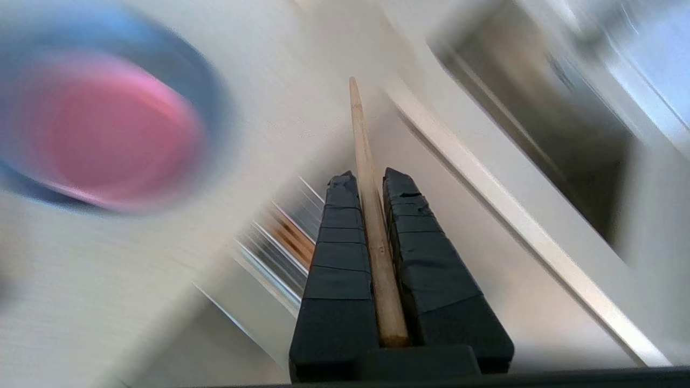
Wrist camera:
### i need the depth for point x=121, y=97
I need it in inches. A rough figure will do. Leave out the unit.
12

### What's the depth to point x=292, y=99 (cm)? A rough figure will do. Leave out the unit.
42

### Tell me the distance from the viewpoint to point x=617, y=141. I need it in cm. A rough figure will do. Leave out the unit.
82

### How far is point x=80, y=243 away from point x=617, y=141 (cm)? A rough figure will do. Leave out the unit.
103

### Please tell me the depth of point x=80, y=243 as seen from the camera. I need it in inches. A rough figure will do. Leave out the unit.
11

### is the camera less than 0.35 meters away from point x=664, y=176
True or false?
False

